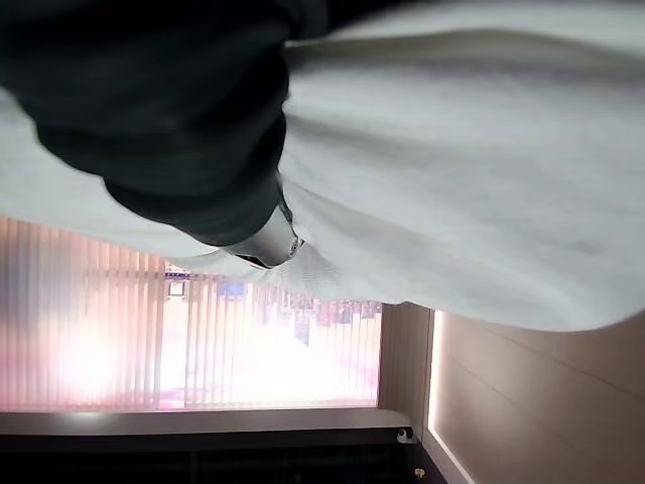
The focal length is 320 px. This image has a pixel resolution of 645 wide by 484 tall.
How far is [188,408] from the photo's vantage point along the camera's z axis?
5.346ft

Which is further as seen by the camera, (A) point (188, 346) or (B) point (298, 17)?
(A) point (188, 346)

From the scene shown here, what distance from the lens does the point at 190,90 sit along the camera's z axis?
2.60 inches

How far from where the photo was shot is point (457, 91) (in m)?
0.085

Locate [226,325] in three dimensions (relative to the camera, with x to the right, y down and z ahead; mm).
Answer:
(-420, 352, 1643)

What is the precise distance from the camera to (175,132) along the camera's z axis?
0.071 m

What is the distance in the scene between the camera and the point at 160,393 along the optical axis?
5.287 feet

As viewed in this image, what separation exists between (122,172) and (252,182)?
0.108 feet

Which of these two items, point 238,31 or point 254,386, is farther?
point 254,386

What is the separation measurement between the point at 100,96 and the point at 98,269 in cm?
179.5

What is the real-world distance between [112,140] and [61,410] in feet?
6.696

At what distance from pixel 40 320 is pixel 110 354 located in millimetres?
360

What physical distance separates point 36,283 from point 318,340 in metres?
1.408

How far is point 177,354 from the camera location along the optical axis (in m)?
1.616

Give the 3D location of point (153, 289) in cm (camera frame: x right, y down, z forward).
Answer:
(-77.1, 16.4, 159.9)

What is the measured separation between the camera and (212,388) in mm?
1643

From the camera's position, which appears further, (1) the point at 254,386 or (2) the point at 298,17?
(1) the point at 254,386

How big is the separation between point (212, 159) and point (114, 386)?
6.213ft

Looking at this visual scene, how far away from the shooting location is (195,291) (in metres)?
1.621

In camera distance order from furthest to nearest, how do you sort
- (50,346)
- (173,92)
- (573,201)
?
(50,346) → (573,201) → (173,92)

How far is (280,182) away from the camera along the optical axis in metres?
0.109

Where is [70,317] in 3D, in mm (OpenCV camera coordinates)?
(-1152, 291, 1548)

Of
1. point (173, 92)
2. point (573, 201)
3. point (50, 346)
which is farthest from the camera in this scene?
point (50, 346)
